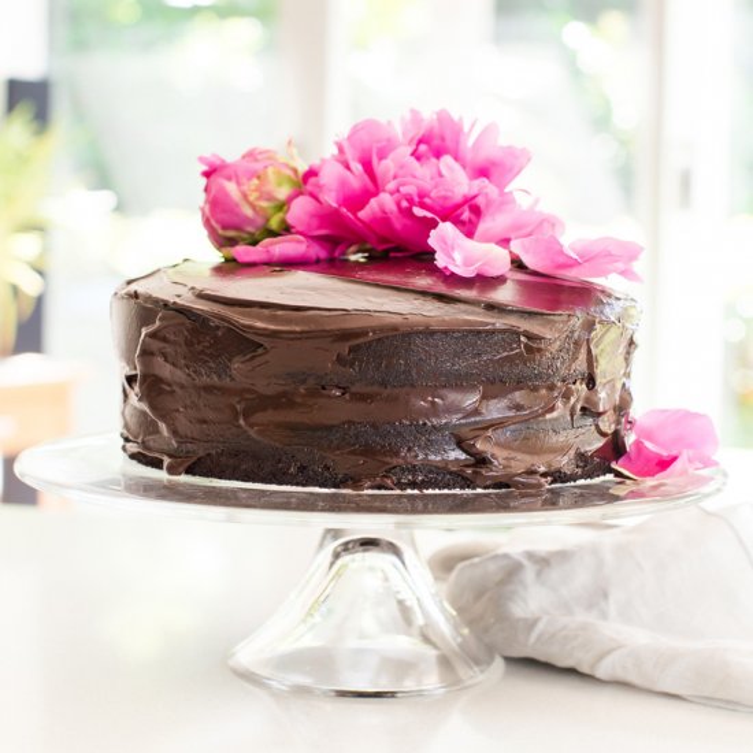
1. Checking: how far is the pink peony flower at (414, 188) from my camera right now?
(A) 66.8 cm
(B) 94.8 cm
B
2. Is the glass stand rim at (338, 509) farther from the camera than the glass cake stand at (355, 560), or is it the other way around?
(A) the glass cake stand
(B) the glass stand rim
A
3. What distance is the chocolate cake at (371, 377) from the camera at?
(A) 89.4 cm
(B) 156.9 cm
A
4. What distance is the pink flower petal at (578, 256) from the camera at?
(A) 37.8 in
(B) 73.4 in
A
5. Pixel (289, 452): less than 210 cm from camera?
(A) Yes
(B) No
A
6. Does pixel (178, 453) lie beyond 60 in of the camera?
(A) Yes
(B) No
B
